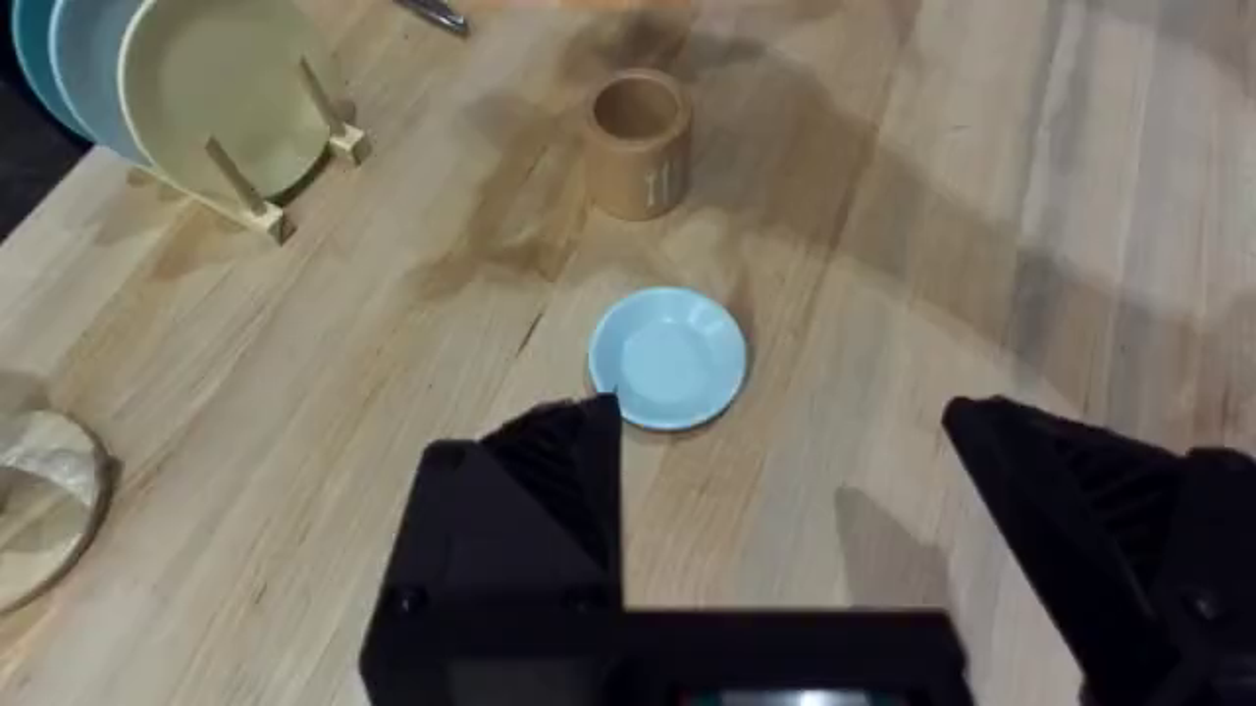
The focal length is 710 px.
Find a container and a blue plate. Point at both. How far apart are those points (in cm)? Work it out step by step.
Container: pixel (642, 144), depth: about 35.9 cm
Blue plate: pixel (668, 357), depth: about 36.5 cm
Offset in the image plane: about 10.8 cm
Depth offset = 36.5 - 35.9 = 0.6 cm
Straight-line distance = sqrt(offset in the image plane^2 + depth offset^2) = sqrt(10.8^2 + 0.6^2) = 10.8 cm
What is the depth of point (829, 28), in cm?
47.2
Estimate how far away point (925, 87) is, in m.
0.446
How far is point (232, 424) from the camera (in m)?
0.359
